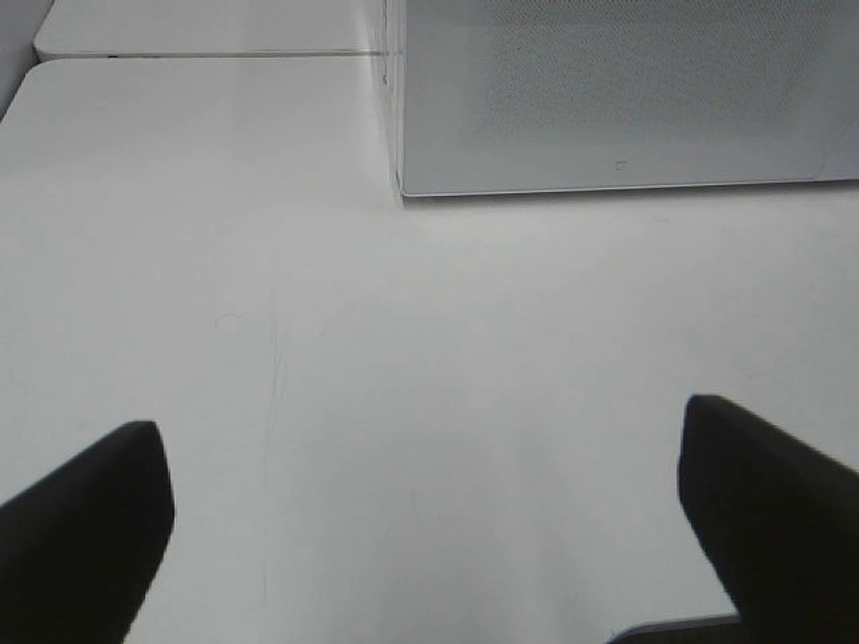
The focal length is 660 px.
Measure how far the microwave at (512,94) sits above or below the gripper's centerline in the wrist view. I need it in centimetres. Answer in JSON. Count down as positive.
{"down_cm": -3.8}
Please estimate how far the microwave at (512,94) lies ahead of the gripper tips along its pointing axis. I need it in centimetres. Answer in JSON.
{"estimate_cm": 37.5}
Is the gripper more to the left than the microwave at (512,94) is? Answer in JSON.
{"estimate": true}
